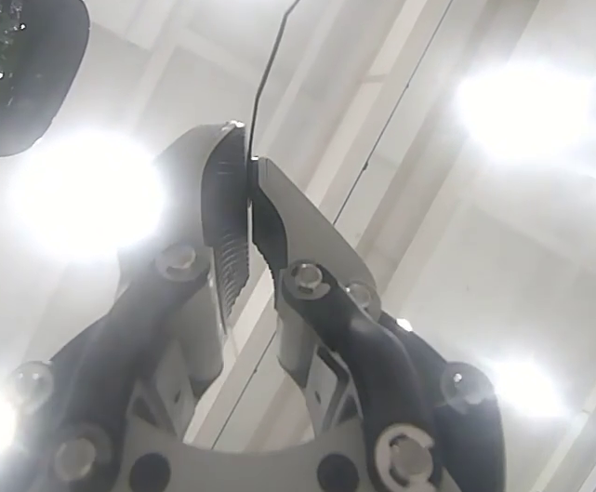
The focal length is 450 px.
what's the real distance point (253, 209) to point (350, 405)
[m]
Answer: 0.050 m
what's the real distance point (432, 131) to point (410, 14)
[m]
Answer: 1.278 m
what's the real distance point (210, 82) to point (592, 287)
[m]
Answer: 3.736 m
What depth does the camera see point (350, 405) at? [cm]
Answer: 7.9 cm
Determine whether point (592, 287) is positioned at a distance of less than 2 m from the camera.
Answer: no
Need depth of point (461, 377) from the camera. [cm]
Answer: 8.8 cm
